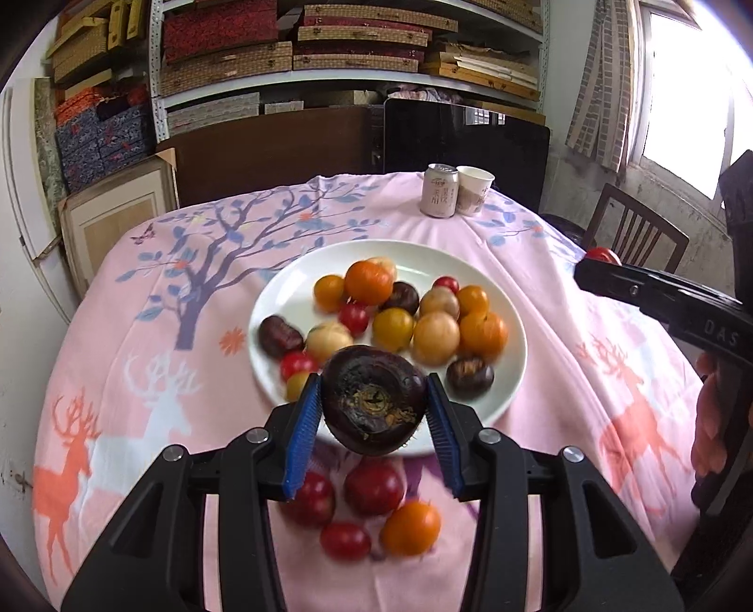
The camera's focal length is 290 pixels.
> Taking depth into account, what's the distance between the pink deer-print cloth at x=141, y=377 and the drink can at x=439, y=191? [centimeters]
50.7 cm.
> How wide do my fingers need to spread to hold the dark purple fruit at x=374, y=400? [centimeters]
4.2 cm.
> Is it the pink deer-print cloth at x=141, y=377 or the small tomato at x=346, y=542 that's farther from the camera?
The pink deer-print cloth.
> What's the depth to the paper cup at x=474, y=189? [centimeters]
46.7 cm.
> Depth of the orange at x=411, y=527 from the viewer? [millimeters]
134 mm.
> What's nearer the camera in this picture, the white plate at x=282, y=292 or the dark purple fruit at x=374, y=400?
The dark purple fruit.
